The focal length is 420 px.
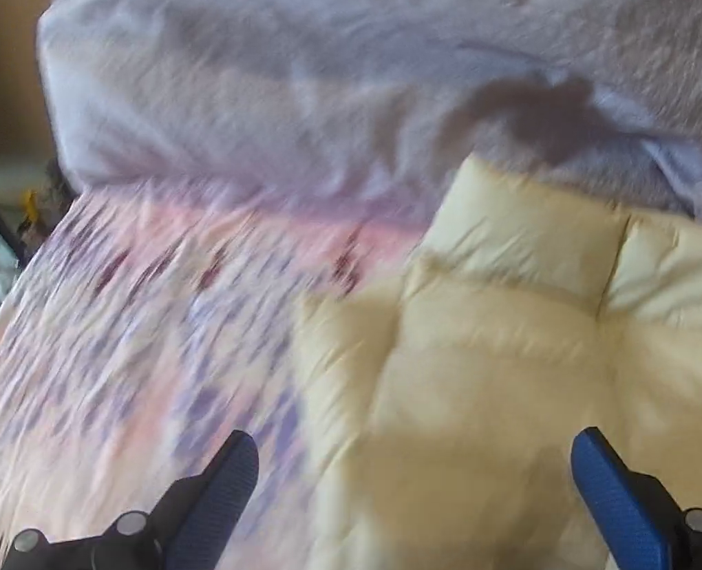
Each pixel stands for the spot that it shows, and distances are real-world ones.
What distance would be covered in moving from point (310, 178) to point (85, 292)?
169 millimetres

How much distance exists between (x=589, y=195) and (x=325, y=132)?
5.71 inches

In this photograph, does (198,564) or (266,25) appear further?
(266,25)

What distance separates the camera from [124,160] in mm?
273

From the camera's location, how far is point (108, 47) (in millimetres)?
215

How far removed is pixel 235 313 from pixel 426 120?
14.0cm

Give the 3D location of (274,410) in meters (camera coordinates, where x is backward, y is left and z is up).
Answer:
(-0.188, 0.037, -0.057)

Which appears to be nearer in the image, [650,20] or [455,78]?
[650,20]

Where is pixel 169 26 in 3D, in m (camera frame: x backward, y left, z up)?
(-0.202, 0.114, 0.155)

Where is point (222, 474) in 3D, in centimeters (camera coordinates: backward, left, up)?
(-9.0, 3.2, -4.4)

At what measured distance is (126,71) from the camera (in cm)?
21.8

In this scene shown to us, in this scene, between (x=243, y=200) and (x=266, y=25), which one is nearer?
(x=266, y=25)

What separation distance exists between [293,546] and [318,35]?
24.3 centimetres

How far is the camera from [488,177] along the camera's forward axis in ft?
0.50

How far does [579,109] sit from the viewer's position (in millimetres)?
184

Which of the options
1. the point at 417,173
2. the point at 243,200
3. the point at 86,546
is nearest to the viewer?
the point at 86,546

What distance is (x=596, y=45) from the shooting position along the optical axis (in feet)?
0.46

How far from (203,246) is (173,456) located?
0.13 meters

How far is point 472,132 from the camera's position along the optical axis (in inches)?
7.74

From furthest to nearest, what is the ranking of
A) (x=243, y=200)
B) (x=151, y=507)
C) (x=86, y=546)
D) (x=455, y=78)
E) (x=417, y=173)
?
(x=243, y=200) > (x=417, y=173) > (x=455, y=78) > (x=151, y=507) > (x=86, y=546)

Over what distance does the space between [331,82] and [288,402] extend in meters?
0.16

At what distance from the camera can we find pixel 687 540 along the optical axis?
0.162 feet

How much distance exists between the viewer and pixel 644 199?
0.20 m
